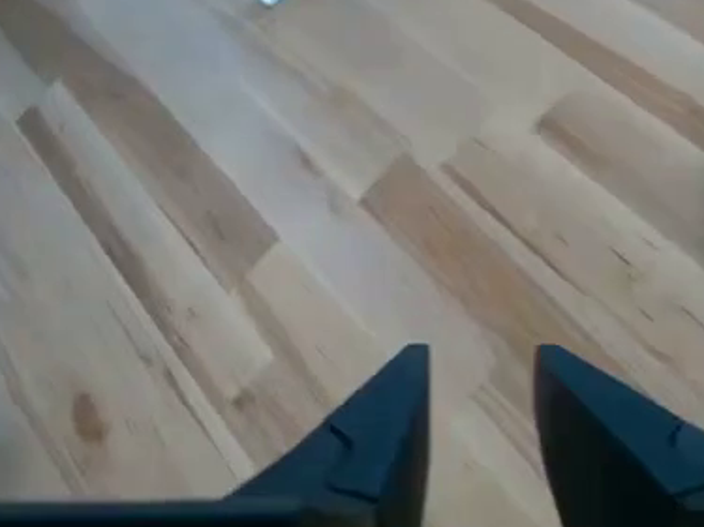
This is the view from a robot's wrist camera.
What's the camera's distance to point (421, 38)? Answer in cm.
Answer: Its depth is about 34.8 centimeters.
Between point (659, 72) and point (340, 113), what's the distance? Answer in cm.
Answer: roughly 17.4 centimeters
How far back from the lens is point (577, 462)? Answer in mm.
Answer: Point (577, 462) sits about 79 millimeters away.
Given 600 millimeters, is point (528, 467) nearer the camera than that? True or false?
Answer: true
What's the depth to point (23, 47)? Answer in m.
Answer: It's 0.484 meters away.
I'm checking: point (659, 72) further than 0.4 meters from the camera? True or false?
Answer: false
